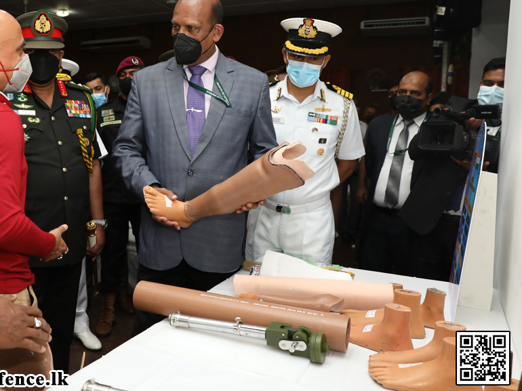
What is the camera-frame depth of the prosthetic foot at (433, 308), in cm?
130.8
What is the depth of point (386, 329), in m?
1.111
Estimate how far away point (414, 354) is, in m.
1.023
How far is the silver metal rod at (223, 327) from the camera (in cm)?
115.1
